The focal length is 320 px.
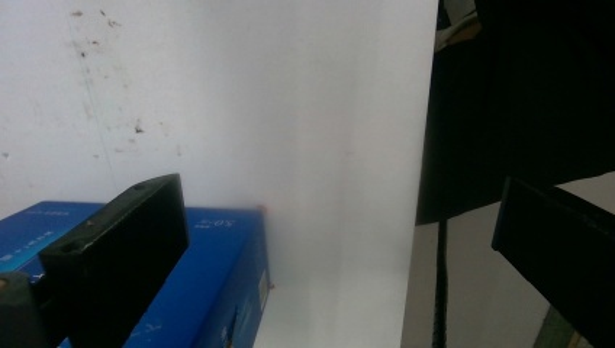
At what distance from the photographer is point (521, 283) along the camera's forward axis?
1.029 metres

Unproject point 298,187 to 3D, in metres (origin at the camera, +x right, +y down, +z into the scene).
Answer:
(-0.009, 0.012, 0.295)

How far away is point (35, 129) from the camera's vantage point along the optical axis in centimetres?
30.3

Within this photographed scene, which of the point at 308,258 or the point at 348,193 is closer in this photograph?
the point at 348,193

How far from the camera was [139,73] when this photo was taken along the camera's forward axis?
272 mm

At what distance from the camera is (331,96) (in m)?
0.262

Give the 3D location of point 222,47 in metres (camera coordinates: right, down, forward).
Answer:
(-0.070, -0.104, 0.257)

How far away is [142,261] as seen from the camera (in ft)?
0.250

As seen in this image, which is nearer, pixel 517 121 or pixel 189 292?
pixel 189 292

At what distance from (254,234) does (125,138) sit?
0.504 feet

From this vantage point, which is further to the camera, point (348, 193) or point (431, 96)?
point (431, 96)

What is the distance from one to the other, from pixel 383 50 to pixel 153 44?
19.0 centimetres

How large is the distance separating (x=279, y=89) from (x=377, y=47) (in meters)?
0.085

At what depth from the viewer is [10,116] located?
30.1 centimetres

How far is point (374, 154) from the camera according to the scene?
27.6 cm

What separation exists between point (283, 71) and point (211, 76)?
0.205ft

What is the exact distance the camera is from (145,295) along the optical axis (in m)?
0.078
